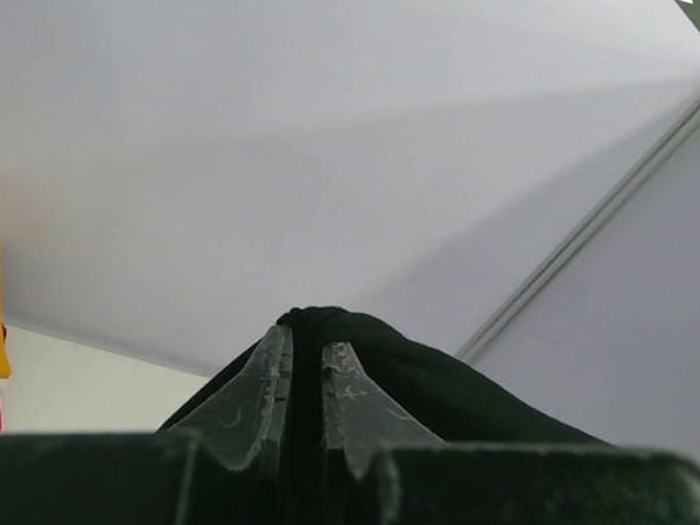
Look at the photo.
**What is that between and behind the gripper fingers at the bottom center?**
It looks like a piece of black cloth bunched up to a peak.

**Range to the point at <96, 391>, in meters? No need to be exact. Format: JSON**
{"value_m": 0.81}

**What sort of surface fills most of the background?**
A plain, pale greyish-white surface

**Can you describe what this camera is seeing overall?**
A dark, draped piece of fabric rises to a peak near the gripper's two fingers at the bottom of the view. Behind it are large, plain pale surfaces with soft shadows, and a grey strip runs diagonally on the right. A bit of something yellow and red peeks in at the left edge.

**Let me know how far beyond point <446, 170> point <574, 299> sits along the viewing direction. (in meters) No need to be exact. Format: JSON**
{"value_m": 0.20}

**Could you estimate how far the point at <437, 386> is from the camera, in meters? No need to be exact. Format: JSON**
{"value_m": 0.15}

**Please estimate how far the point at <437, 386> lies from the point at <96, 391>. (in meters) No need to be exact. Format: JSON**
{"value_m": 0.79}

